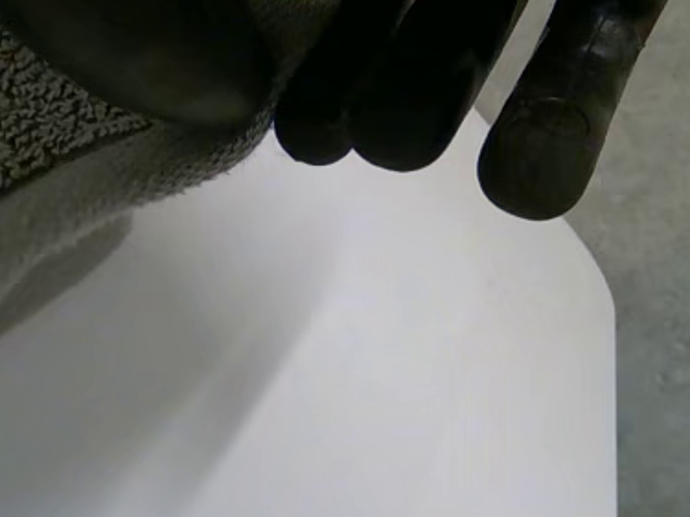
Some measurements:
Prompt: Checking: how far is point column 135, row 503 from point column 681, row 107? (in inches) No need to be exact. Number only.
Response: 19

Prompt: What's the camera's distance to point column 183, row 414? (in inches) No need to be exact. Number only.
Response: 8

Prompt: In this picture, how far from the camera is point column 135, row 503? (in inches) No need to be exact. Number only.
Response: 7

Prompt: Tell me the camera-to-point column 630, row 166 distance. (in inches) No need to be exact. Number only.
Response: 22

